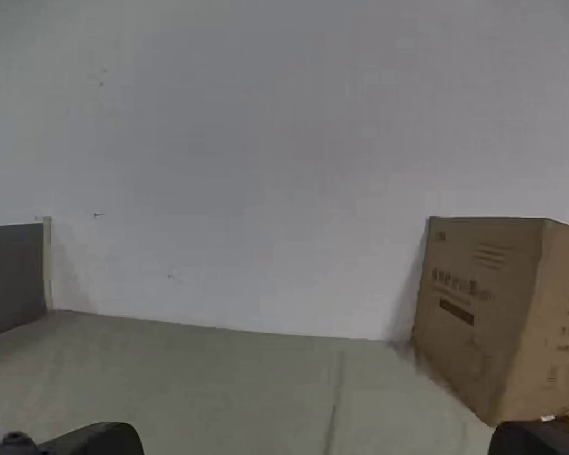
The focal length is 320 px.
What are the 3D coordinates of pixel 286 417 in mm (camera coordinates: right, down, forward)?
(-2, 385, 564)

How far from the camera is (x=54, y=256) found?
1104 mm

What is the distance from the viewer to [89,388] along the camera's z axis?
0.573 m

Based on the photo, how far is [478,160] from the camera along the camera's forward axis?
3.545ft

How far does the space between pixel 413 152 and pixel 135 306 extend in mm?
1191

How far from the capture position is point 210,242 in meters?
1.102

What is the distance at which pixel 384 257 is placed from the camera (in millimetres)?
1100

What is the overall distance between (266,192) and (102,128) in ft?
2.348

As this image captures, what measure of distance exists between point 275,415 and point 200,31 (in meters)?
1.319

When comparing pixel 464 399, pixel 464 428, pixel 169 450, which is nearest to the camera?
pixel 169 450

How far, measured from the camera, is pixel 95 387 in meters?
0.582

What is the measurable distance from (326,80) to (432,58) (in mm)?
452

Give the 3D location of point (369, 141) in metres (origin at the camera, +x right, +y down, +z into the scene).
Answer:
(0.298, -0.317, 1.090)

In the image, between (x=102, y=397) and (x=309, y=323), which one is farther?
(x=309, y=323)

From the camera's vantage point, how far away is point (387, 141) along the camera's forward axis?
1.089m

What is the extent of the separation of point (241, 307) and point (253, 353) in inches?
9.26

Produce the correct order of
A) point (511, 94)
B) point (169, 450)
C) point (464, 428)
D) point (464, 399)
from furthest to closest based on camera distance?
point (511, 94) > point (464, 399) > point (464, 428) > point (169, 450)

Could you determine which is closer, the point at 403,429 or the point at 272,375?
the point at 403,429

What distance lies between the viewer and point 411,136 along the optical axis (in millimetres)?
1086

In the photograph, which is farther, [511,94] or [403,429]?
[511,94]

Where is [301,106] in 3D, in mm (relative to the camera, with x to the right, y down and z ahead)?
(55, -436, 1093)

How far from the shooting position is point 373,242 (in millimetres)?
1100

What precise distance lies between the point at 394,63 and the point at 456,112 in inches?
12.01
